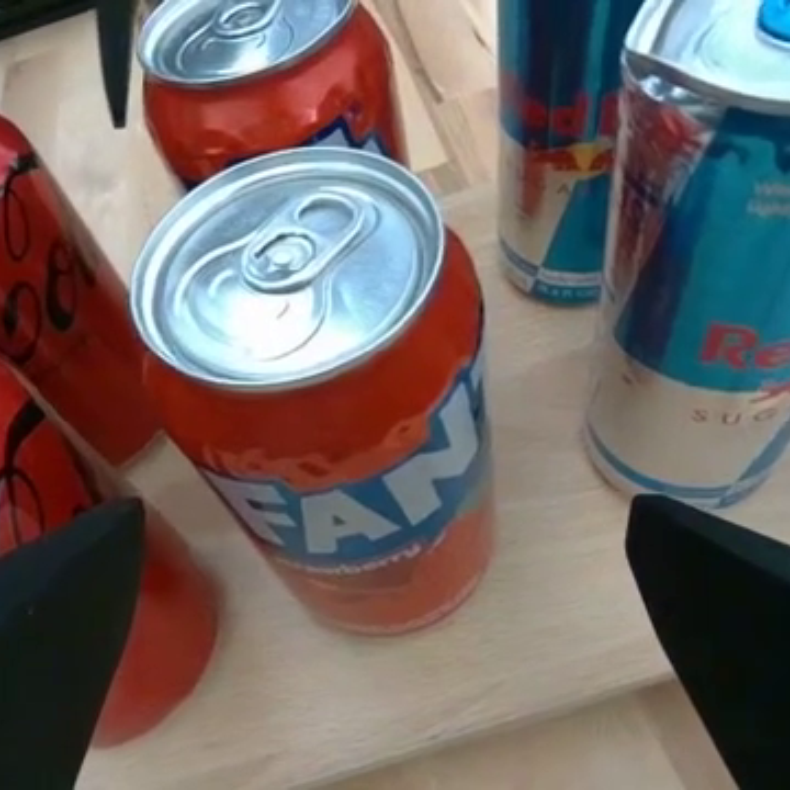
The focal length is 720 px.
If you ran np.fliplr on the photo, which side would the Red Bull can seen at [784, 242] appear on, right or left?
Left
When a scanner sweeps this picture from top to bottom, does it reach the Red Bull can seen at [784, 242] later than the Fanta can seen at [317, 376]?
No
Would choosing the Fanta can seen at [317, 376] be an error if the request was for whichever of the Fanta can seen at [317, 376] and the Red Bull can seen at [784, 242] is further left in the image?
No
